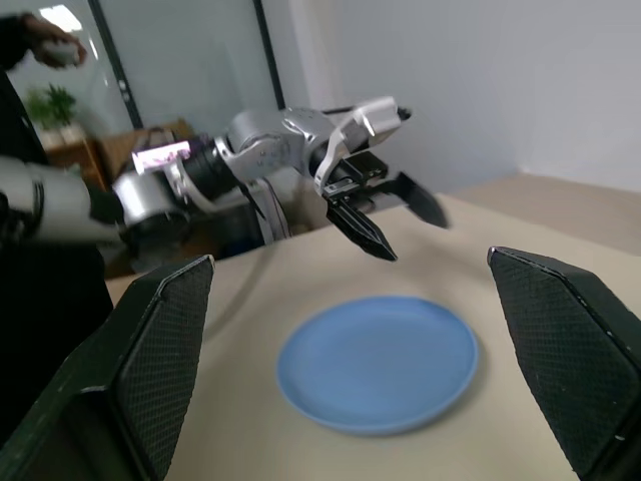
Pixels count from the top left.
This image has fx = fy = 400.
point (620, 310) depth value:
0.07 meters.
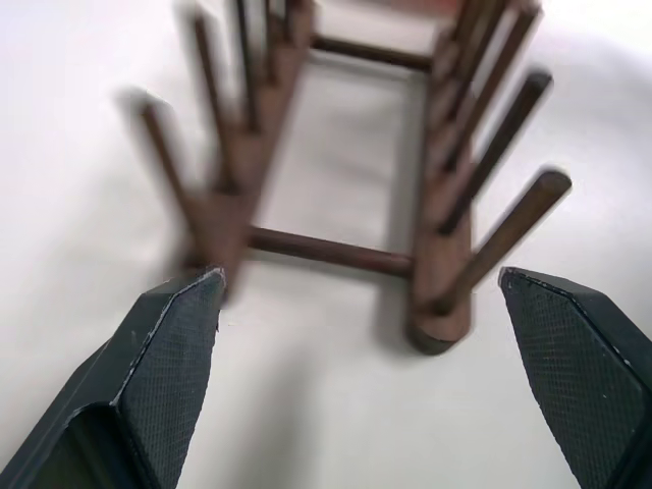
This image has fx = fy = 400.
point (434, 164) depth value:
0.21 meters.
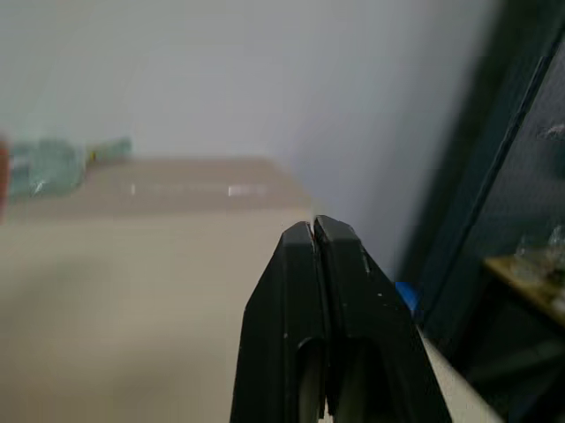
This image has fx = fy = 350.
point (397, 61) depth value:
0.75 meters.
